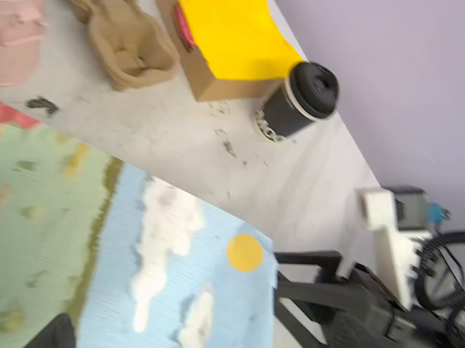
Input: Right or left: which direction should I push the lid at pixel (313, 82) to close its gap with the photo's centre line?
Output: left
Input: Suppose a camera move to centre the lid is too large. Which side of centre will the lid end up on, left or right?
Output: left
